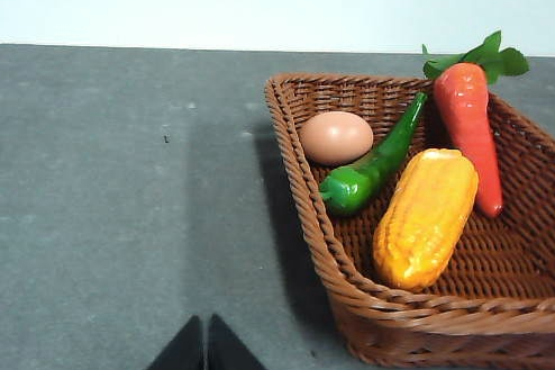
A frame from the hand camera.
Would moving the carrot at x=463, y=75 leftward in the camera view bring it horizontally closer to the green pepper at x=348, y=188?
Yes.

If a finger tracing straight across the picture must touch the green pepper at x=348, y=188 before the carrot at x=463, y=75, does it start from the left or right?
Left.

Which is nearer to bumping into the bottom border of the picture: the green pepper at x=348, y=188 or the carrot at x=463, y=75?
The green pepper.

